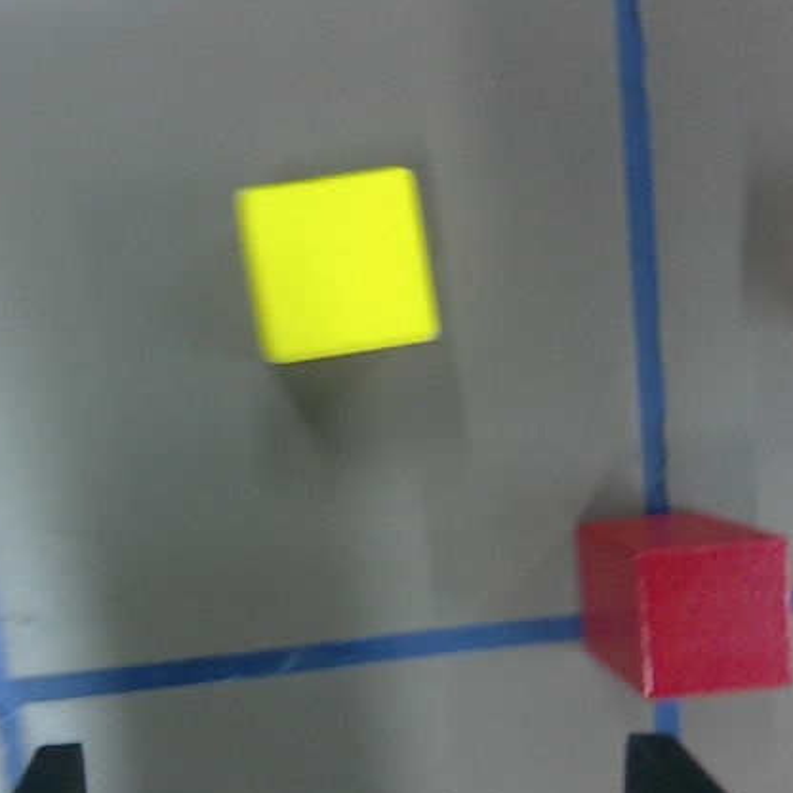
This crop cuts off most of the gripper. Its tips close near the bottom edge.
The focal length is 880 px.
Relative to my fingers, the red block is on my right.
In the gripper's forward direction, the gap from the tips to the red block measures 11.3 cm.
